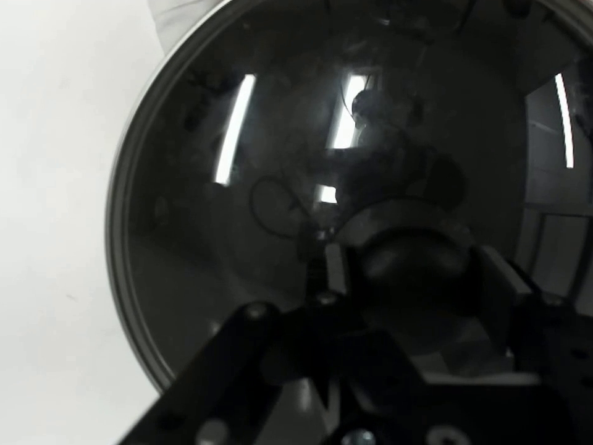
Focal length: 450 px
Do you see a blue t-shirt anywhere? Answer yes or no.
no
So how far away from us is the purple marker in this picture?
I can't tell, because I don't see any purple marker.
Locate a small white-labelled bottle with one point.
I can't spot any small white-labelled bottle.
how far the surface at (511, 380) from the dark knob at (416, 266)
5.7cm
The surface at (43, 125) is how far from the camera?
32.5cm
